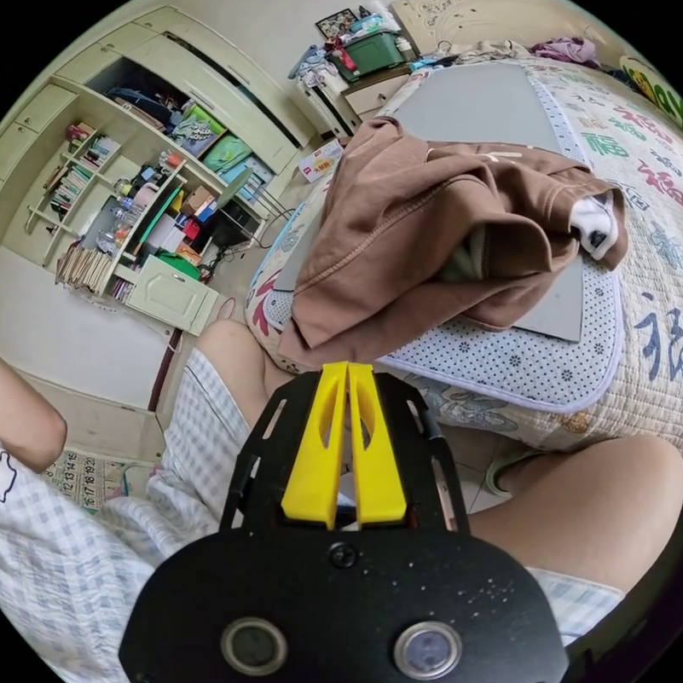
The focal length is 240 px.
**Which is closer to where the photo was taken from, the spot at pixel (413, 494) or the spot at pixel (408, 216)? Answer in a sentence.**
In this photo, of the spot at pixel (413, 494) and the spot at pixel (408, 216), the one closer to the camera is the spot at pixel (413, 494).

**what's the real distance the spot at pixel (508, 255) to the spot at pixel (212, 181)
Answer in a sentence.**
Measured in 3D, the distance from the spot at pixel (508, 255) to the spot at pixel (212, 181) is 250.9 cm.

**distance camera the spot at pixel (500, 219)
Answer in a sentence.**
From where the picture was taken, the spot at pixel (500, 219) is about 11.9 cm away.

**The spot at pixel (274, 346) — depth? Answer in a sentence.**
The depth of the spot at pixel (274, 346) is 49.5 cm.

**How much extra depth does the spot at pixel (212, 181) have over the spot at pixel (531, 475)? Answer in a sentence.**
Seen from the camera, the spot at pixel (212, 181) lies further off than the spot at pixel (531, 475) by about 149.4 cm.

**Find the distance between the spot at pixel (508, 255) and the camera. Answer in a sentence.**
The distance from the camera to the spot at pixel (508, 255) is 15.0 cm.

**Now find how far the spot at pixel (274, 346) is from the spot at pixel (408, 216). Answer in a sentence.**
Measured point to point, the spot at pixel (408, 216) and the spot at pixel (274, 346) are 37.7 cm apart.

